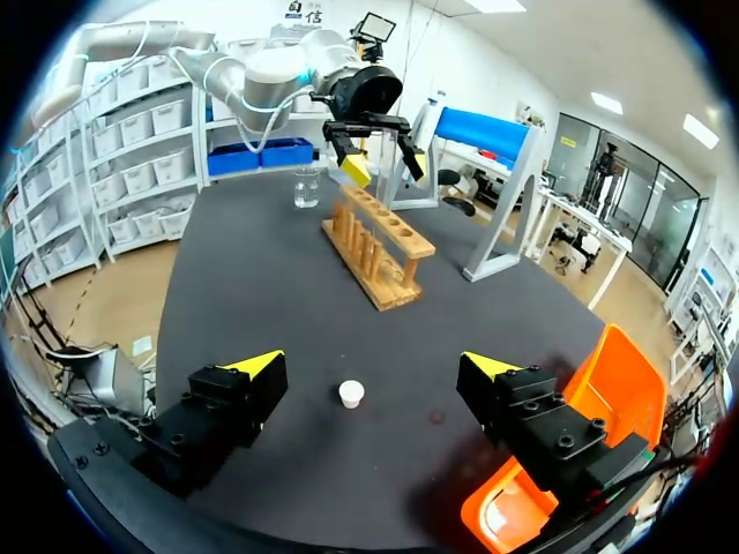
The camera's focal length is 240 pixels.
Seen from the camera, the point at (x=415, y=79) lies at a depth of 2184 mm.
The point at (x=206, y=322) has a depth from the camera of 254 mm.
Relative to the camera, the point at (x=501, y=159) sits at a depth of 1858 mm.
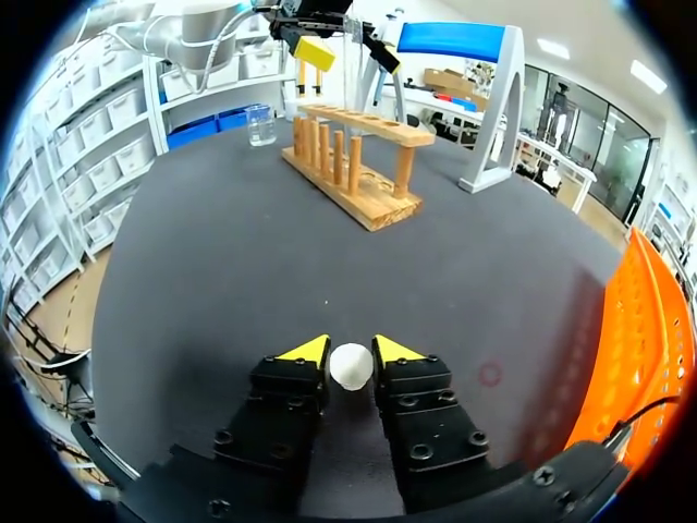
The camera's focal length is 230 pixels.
Seen from the camera, the point at (x=176, y=134) lies at a depth of 1121 mm.
The point at (x=431, y=151) has a depth from the camera of 397 mm.
Relative to the camera, the point at (x=490, y=301) sits at a depth of 153 mm.
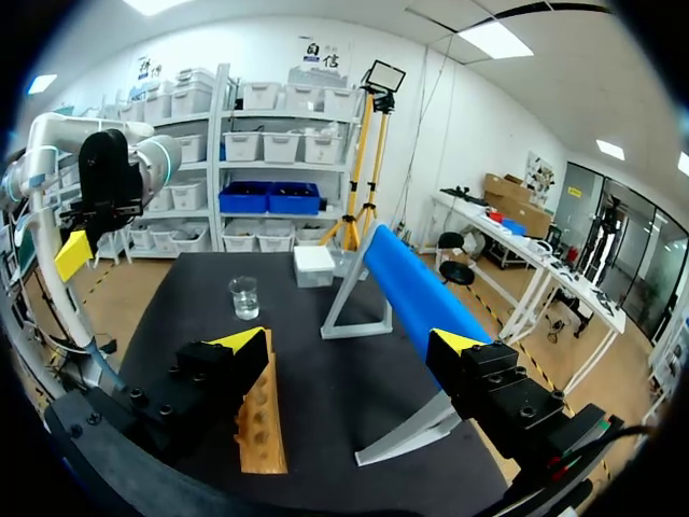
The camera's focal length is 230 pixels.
Seen from the camera, the point at (x=364, y=103) lies at a depth of 1514 mm.
The point at (x=491, y=239) has a depth from the camera of 2825 mm.
Relative to the camera, the point at (x=490, y=183) sits at a depth of 2620 mm.
